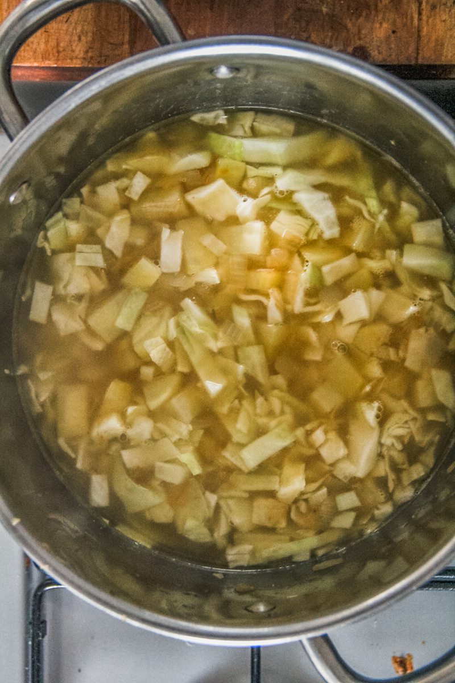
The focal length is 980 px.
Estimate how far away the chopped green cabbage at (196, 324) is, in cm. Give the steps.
Edges: (180, 305), (220, 345)
True span ≈ 2.8 cm
Span in the image = √((220 - 180)² + (345 - 305)²) = 57 px
Depth = focal length × true span / span in the image = 980 × 2.8 / 57 = 48.1 cm
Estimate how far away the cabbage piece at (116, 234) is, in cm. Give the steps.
Edges: (127, 210), (111, 252)
True span ≈ 2.1 cm
Span in the image = √((127 - 111)² + (252 - 210)²) = 45 px
Depth = focal length × true span / span in the image = 980 × 2.1 / 45 = 45.7 cm
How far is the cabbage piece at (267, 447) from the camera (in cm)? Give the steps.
Edges: (243, 462), (291, 430)
True span ≈ 2.8 cm
Span in the image = √((291 - 243)² + (462 - 430)²) = 58 px
Depth = focal length × true span / span in the image = 980 × 2.8 / 58 = 47.3 cm
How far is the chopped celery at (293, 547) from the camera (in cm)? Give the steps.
Edges: (253, 562), (343, 536)
True span ≈ 4.6 cm
Span in the image = √((343 - 253)² + (562 - 536)²) = 94 px
Depth = focal length × true span / span in the image = 980 × 4.6 / 94 = 48.0 cm
